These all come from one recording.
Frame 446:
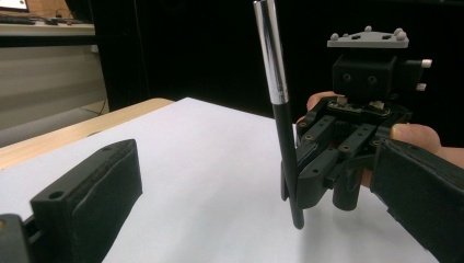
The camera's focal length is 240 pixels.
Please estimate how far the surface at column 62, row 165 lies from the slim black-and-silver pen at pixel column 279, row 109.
0.332m.
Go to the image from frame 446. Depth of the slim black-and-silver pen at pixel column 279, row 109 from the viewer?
0.104m.
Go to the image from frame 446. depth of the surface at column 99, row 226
0.064m.
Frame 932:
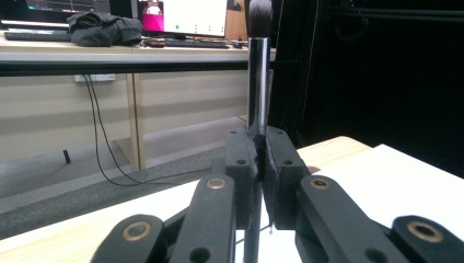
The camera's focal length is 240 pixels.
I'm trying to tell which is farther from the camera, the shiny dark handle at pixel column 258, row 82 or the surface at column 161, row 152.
The surface at column 161, row 152.
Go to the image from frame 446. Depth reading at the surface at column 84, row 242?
0.058m.
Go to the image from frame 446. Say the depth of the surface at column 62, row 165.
0.317m.
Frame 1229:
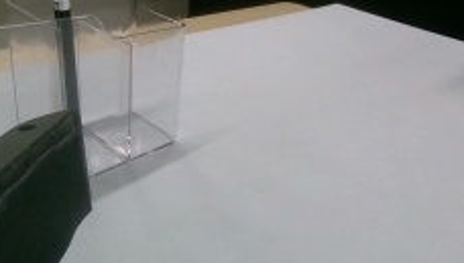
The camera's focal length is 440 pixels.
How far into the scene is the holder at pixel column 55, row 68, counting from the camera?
0.221m.
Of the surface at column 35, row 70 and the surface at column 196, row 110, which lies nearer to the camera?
The surface at column 35, row 70.
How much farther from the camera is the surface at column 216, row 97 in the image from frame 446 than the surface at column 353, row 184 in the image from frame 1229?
1.103m.
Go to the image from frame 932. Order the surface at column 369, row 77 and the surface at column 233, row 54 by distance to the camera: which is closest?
The surface at column 369, row 77.
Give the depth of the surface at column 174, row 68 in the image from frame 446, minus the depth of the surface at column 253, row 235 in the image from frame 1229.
1.216m.
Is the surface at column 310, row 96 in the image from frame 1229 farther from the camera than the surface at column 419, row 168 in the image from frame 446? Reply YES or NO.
YES.
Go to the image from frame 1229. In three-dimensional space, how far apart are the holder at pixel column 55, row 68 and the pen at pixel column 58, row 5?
0.031m.
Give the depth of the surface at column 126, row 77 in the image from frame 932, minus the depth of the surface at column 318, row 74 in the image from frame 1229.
0.766m.
